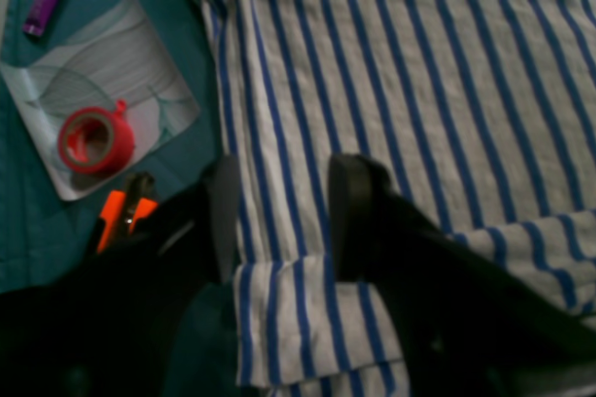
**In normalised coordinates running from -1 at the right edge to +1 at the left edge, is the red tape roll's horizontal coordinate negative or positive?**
positive

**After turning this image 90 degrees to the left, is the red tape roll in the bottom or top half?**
bottom

